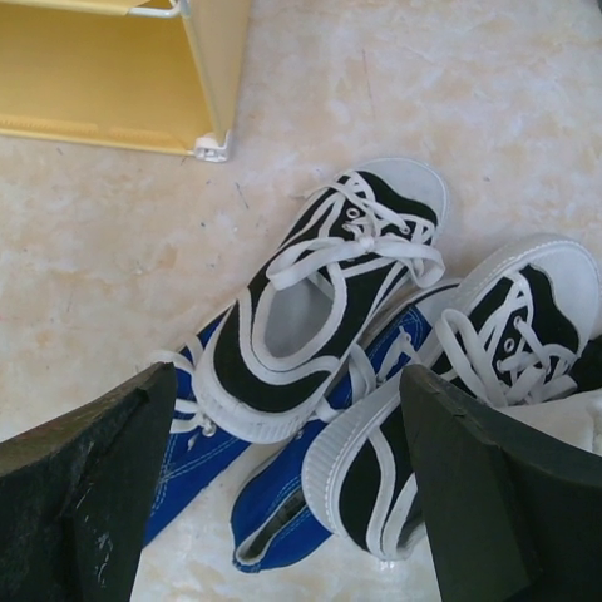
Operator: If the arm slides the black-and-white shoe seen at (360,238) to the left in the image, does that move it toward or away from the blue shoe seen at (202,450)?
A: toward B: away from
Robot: A
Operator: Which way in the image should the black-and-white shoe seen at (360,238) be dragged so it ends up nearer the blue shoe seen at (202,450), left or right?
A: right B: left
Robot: B
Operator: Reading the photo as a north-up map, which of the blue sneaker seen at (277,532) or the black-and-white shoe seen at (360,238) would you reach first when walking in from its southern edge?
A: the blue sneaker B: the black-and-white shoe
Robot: A
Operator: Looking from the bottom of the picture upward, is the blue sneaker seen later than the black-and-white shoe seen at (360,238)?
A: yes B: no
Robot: B
